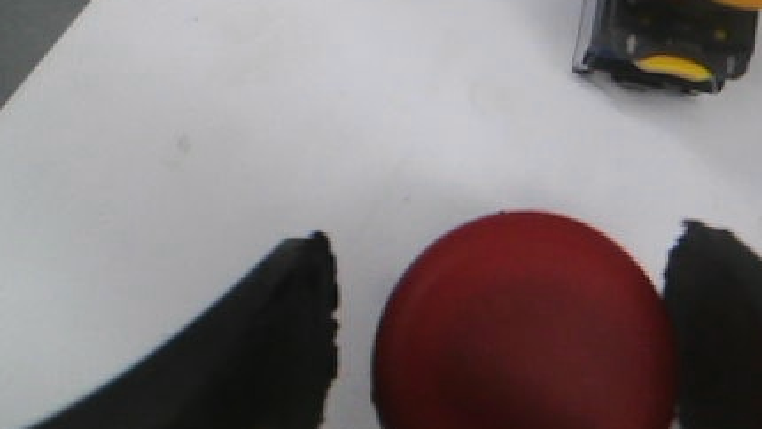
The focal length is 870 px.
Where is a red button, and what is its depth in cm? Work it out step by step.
Pixel: (525, 387)
Edge pixels: (374, 370), (674, 370)
Apparent size = 674 − 374 = 300 px
Actual size ≈ 3.8 cm
Distance from the camera = focal length × actual size ÷ apparent size = 870 × 3.8 ÷ 300 = 11.0 cm
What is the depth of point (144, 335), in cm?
17.7
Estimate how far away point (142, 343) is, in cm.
17.6
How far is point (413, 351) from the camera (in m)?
0.108
